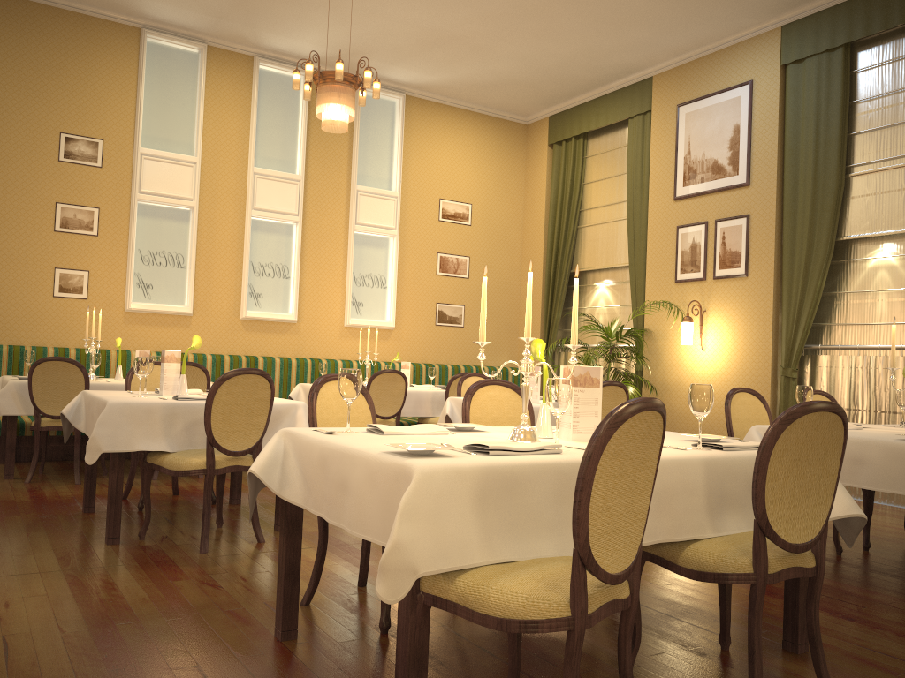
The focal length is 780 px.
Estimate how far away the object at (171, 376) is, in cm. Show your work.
Edge pixels: (172, 350), (169, 396)
True size ~ 28.8 cm
Apparent size = sqrt((172 - 169)**2 + (396 - 350)**2) = 46 px
Depth = focal length * true size / apparent size = 780 * 28.8 / 46 = 488.3 cm
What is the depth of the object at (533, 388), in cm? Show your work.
Edge pixels: (534, 373), (534, 403)
True size ~ 21.9 cm
Apparent size = 403 - 373 = 30 px
Depth = focal length * true size / apparent size = 780 * 21.9 / 30 = 569.4 cm
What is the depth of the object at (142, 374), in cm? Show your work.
Edge pixels: (141, 354), (139, 397)
True size ~ 24.6 cm
Apparent size = sqrt((141 - 139)**2 + (397 - 354)**2) = 43 px
Depth = focal length * true size / apparent size = 780 * 24.6 / 43 = 446.2 cm
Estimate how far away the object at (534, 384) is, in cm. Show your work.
Edge pixels: (535, 365), (533, 403)
True size ~ 28.9 cm
Apparent size = sqrt((535 - 533)**2 + (403 - 365)**2) = 38 px
Depth = focal length * true size / apparent size = 780 * 28.9 / 38 = 593.2 cm
